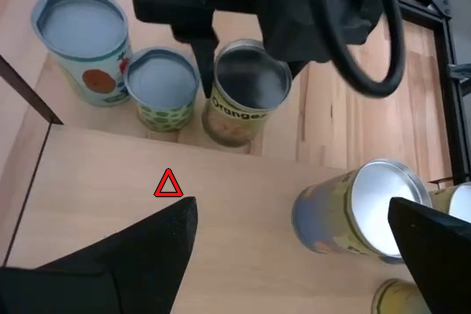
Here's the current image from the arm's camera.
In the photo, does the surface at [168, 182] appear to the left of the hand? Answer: Yes.
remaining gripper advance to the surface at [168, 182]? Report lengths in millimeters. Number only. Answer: 125
